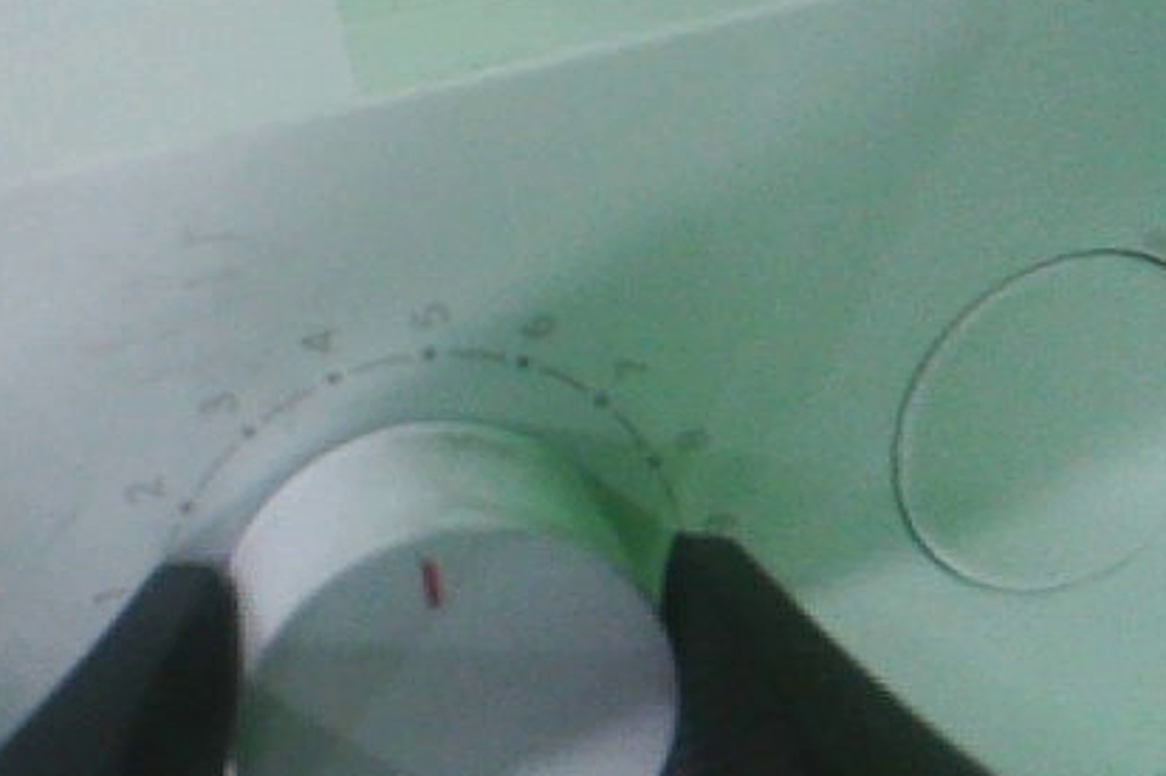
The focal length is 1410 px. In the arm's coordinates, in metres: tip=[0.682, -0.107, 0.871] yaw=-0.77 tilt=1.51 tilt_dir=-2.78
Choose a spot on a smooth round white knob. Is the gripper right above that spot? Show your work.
Smooth round white knob: at (441, 729)
Where the gripper would land: (418, 661)
Error right in the image ≈ 0.004 m
Error up in the image ≈ 0.010 m (measured parallel to the ground, though from here the point appears below the landing spot)
Image right, in the arm's axes = (cos(yaw), sin(yaw)) = (cos(-0.77), sin(-0.77)) = (0.718, -0.696)
Image up, in the arm's axes = (-sin(yaw), cos(yaw)) = (0.696, 0.718)
Move = error right × image right + error up × image up = 0.004 × (0.718, -0.696) + 0.010 × (0.696, 0.718) = (0.010, 0.004) m
New position = tip + move = (0.682, -0.107) + (0.010, 0.004) = (0.692, -0.103) m
Distance to move = √(0.010² + 0.004²) = 0.011 m
Lined up (within 0.02 m)? 0.011 < 0.02, so yes
